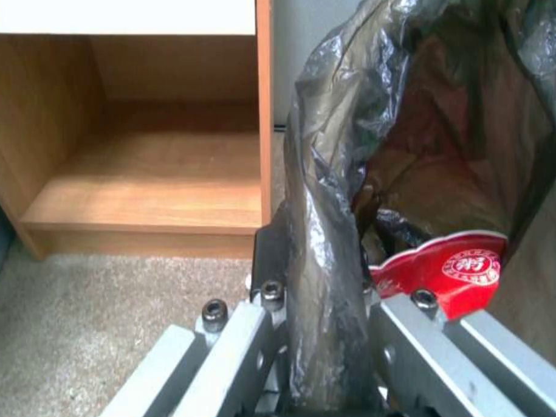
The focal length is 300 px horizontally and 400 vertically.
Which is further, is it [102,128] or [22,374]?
[102,128]

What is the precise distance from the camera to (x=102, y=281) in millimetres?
467

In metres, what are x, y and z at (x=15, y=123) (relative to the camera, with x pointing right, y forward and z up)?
(-0.391, 0.443, 0.095)

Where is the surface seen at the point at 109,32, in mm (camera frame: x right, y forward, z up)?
(-151, 267, 118)

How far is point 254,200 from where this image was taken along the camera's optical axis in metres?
0.486

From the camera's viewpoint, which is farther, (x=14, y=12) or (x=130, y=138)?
(x=130, y=138)

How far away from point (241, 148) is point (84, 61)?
1.125ft

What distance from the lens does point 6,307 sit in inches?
17.08

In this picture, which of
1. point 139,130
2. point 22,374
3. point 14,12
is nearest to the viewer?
point 14,12

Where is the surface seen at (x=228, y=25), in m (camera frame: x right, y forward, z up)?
(-0.044, 0.265, 0.121)

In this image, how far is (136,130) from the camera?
0.597 m

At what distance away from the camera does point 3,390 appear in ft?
1.213

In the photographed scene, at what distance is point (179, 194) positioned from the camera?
1.610 ft

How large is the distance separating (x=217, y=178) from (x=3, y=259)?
0.355 m

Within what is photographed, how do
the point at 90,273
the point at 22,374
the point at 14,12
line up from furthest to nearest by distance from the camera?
the point at 90,273 > the point at 22,374 > the point at 14,12

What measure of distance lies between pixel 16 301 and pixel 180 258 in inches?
9.38

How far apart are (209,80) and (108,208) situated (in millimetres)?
301

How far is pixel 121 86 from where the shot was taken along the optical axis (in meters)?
0.654

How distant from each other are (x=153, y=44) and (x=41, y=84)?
0.207 meters

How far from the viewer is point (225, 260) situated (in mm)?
496

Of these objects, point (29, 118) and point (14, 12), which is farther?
point (29, 118)

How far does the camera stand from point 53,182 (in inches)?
19.65

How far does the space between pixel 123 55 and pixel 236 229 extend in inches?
15.90
